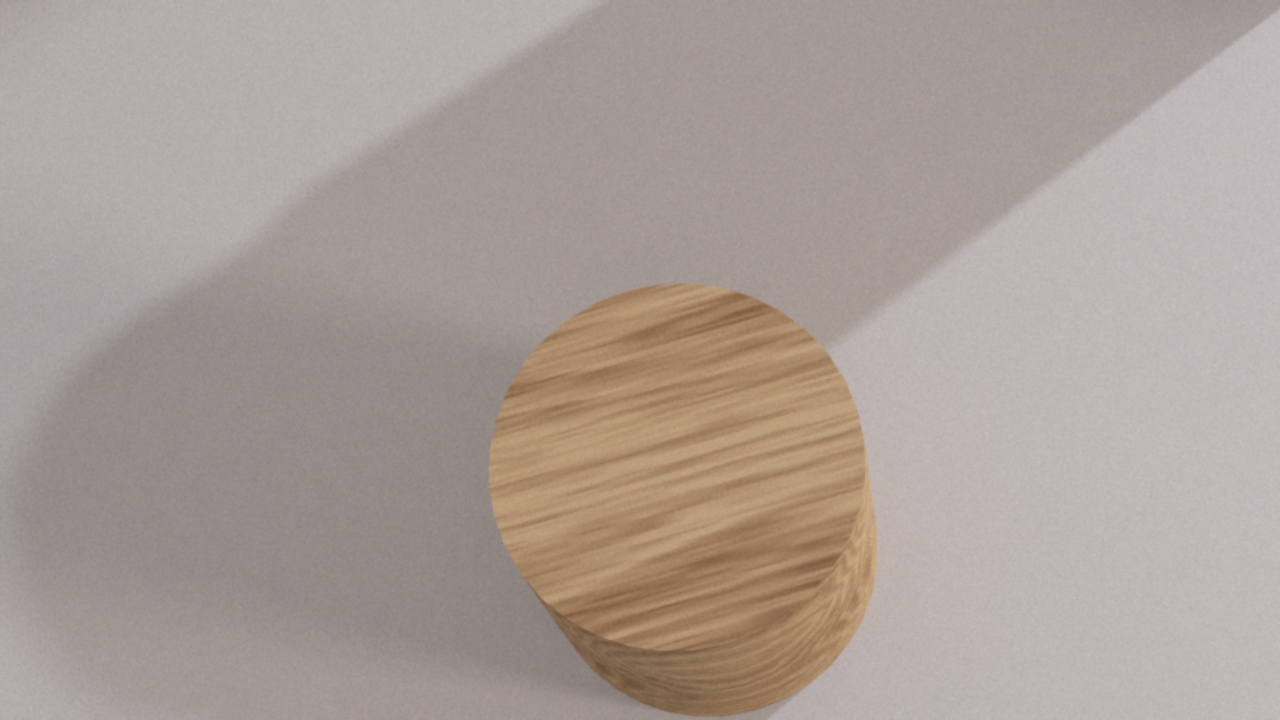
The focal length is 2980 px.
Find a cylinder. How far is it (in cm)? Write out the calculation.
Location: (689, 497)
Endpoints: (502, 538), (867, 465)
Apparent size = √((867 - 502)² + (538 - 465)²) = 372 px
Actual size ≈ 5.0 cm
Distance from the camera = focal length · actual size / apparent size = 2980 · 5.0 / 372 = 40.1 cm
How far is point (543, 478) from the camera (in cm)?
40.0
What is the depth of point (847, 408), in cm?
39.8
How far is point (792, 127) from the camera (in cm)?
46.9
